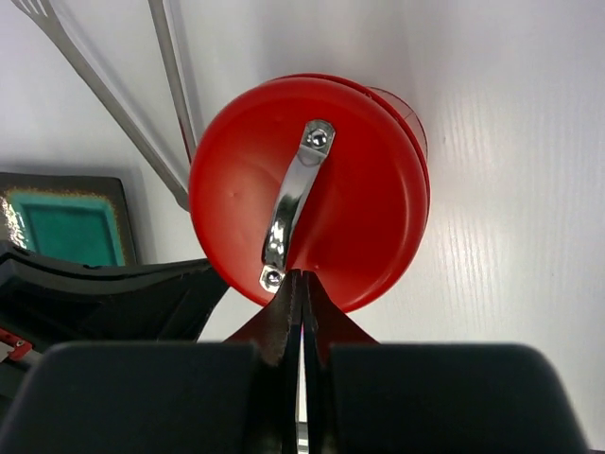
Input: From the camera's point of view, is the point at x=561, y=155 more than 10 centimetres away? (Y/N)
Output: Y.
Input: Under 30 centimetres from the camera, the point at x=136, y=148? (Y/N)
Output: N.
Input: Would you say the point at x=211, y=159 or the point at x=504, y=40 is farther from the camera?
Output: The point at x=504, y=40.
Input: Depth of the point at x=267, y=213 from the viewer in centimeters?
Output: 15.8 centimetres.
